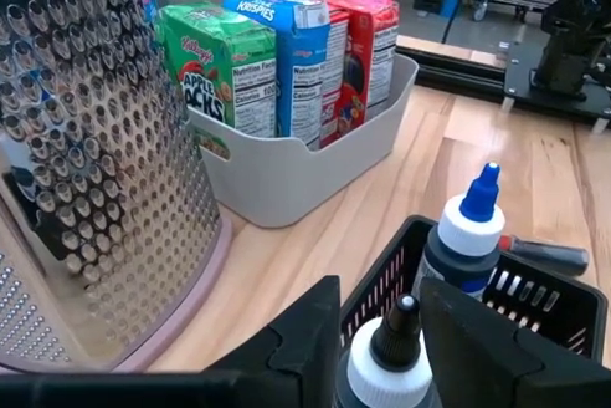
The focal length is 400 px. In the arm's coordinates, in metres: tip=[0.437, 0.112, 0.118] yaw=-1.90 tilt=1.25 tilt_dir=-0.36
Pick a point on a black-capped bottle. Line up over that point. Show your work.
Black-capped bottle: at (386, 375)
Where the gripper would land: (375, 332)
Gap right in the image ~ 0.004 m
Gap up in the image ~ -0.007 m
Image right, in the arm's axes = (cos(yaw), sin(yaw)) = (cos(-1.90), sin(-1.90)) = (-0.323, -0.946)
Image up, in the arm's axes = (-sin(yaw), cos(yaw)) = (0.946, -0.323)
Move = gap right * image right + gap up * image up = 0.004 * (-0.323, -0.946) + (-0.007) * (0.946, -0.323) = (-0.008, -0.002) m
New position = tip + move = (0.437, 0.112) + (-0.008, -0.002) = (0.429, 0.110) m
Distance to move = sqrt((-0.008)**2 + (-0.002)**2) = 0.008 m
Lined up before moving (within 0.02 m)? 0.008 < 0.02, so yes
